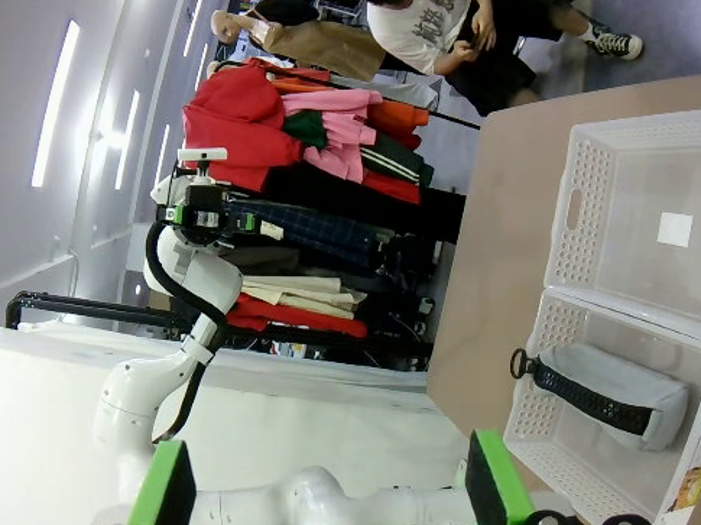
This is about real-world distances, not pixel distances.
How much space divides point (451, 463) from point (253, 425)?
874mm

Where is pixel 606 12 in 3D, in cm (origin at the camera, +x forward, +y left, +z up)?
(186.4, -108.0, 106.5)

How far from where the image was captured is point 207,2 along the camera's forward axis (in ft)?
19.83

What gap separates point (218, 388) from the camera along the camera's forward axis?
1.87 meters

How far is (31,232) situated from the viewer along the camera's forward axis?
2831 mm

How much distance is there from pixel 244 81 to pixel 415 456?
163.6 centimetres

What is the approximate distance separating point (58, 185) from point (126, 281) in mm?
2947

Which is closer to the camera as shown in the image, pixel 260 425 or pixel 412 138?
pixel 260 425

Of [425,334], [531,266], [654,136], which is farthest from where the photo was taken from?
[425,334]

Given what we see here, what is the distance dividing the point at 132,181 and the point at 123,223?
47.6 cm

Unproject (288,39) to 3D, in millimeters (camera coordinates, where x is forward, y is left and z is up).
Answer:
(2862, 349, 1301)

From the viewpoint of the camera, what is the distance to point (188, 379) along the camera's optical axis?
0.89 meters

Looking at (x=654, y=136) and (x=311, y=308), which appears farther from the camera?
(x=311, y=308)

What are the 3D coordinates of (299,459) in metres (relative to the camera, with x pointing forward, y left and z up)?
(1.971, 0.197, -0.777)

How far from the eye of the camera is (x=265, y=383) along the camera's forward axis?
2020 millimetres

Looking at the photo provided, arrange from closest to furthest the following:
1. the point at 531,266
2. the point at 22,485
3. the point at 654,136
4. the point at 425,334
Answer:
1. the point at 654,136
2. the point at 531,266
3. the point at 22,485
4. the point at 425,334

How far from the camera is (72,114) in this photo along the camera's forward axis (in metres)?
3.15

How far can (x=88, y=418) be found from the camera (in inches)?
69.37

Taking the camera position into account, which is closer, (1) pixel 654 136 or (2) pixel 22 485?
(1) pixel 654 136

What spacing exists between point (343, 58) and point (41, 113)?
5.977 feet

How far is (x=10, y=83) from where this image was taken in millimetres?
2122

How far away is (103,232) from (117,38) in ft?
6.14

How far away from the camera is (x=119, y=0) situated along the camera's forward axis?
11.202 ft
